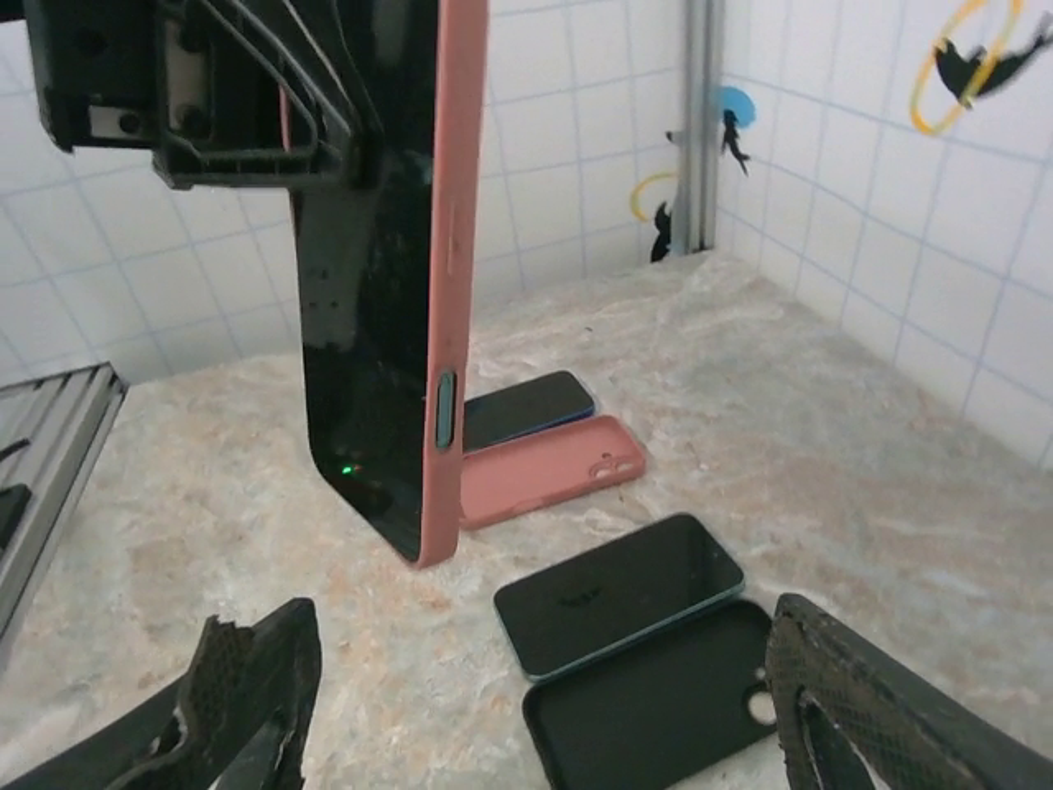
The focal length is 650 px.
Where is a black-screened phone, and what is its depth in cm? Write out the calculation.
Location: (622, 593)
Edges: (511, 640), (722, 549)
Span in pixels = √((722 - 511)² + (640 - 549)²) = 230 px
True span ≈ 14.4 cm
Depth = focal length · true span / span in pixels = 650 · 14.4 / 230 = 40.7 cm
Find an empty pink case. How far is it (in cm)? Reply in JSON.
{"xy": [543, 478], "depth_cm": 49.1}
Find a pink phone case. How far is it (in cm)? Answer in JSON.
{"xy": [449, 246], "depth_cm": 13.5}
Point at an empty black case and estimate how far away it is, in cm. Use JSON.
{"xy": [658, 711], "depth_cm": 33.5}
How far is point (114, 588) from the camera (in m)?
0.45
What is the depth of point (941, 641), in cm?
35.2
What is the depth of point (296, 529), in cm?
48.2
